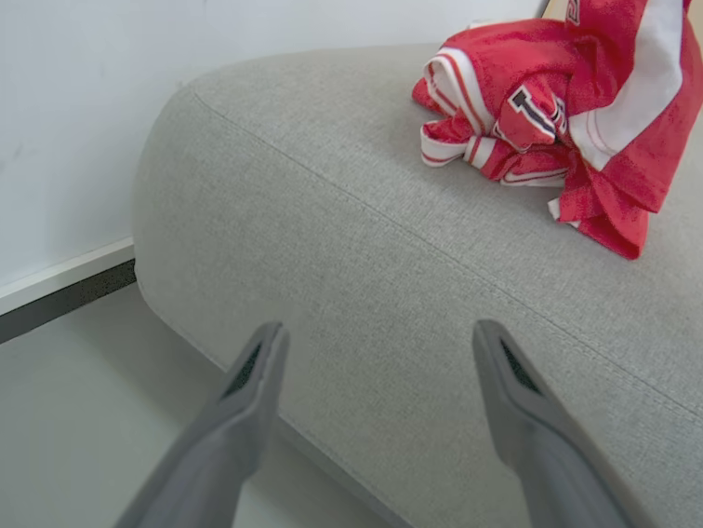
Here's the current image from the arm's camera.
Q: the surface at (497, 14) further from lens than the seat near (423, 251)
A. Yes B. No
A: A
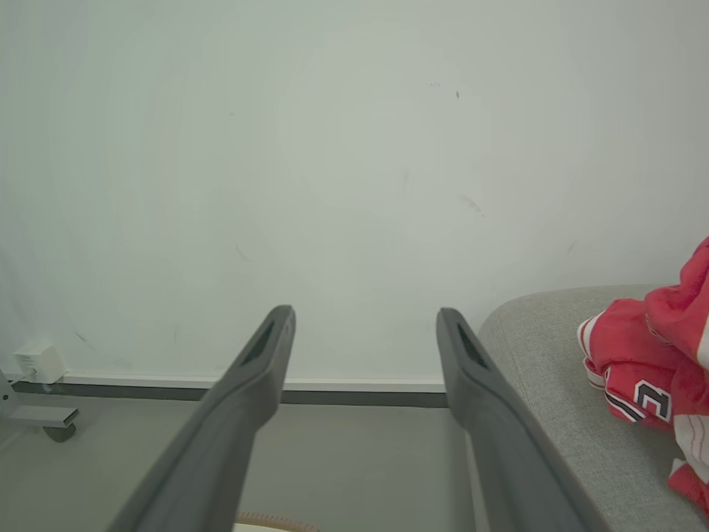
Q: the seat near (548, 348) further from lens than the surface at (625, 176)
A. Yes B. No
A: B
